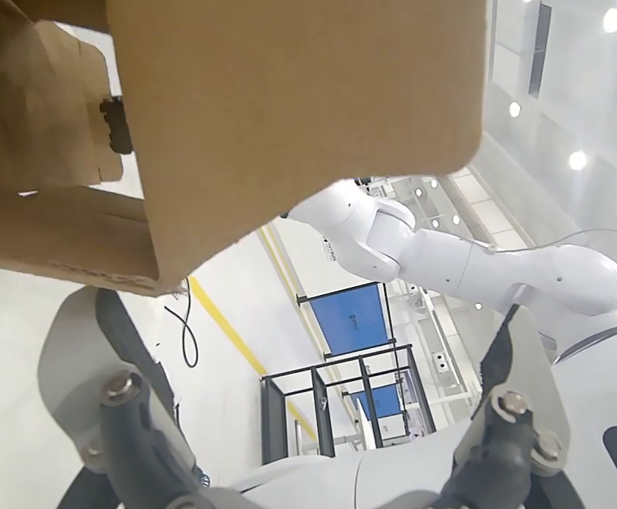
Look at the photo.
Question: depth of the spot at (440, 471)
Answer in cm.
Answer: Looks like 35.2 cm.

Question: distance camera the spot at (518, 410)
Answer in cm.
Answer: Looks like 7.2 cm.

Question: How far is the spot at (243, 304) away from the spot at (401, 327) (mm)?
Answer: approx 3293 mm

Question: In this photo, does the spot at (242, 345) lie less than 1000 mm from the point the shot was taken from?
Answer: No

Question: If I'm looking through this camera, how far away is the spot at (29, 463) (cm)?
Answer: 23.4 cm or so.

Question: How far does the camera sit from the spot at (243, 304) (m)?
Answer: Roughly 2.585 m from the viewpoint.

